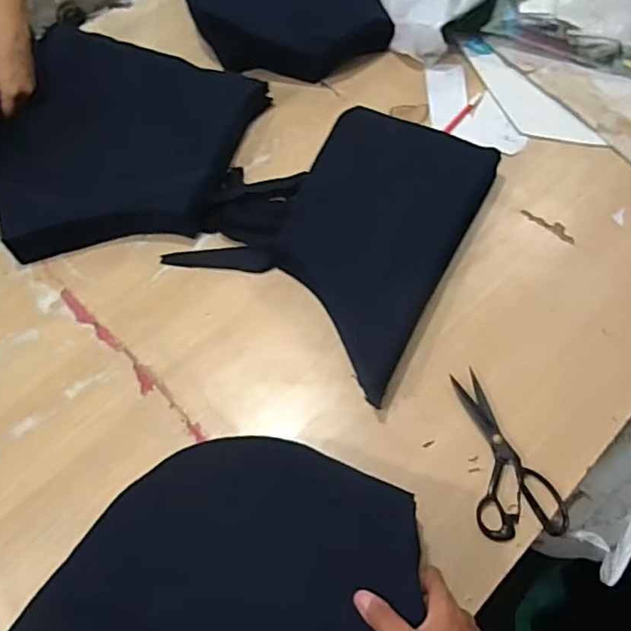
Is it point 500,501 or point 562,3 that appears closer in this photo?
point 500,501

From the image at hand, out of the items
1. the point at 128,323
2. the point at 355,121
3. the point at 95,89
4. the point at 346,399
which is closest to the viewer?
the point at 346,399

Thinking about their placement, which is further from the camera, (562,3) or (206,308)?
(562,3)

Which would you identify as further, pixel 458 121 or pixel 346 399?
pixel 458 121

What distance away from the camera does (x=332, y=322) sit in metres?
0.81

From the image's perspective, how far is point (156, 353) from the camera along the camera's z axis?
80.5 centimetres

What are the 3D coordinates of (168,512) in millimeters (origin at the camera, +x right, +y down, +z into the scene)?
(-152, 208, 614)

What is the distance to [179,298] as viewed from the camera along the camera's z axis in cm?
84.7

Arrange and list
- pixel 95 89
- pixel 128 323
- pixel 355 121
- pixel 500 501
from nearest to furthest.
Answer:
pixel 500 501 < pixel 128 323 < pixel 355 121 < pixel 95 89

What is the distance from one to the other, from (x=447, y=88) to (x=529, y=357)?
1.754ft

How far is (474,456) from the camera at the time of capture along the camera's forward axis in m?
0.70

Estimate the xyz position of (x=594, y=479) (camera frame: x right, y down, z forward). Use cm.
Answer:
(41.1, 24.2, 81.8)

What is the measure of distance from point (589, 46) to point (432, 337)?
630 millimetres

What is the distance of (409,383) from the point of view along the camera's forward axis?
2.489ft

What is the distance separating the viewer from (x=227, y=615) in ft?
1.87

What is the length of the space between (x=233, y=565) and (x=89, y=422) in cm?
29.7

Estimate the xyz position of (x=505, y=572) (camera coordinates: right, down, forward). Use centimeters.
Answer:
(21.9, 29.5, 64.3)

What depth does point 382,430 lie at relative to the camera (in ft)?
2.39

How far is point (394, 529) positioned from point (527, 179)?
606mm

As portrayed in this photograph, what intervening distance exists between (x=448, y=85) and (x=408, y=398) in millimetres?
605

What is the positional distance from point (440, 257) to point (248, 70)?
520 mm

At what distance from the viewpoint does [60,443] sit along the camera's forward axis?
755 mm

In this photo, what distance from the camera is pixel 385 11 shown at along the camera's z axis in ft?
3.46
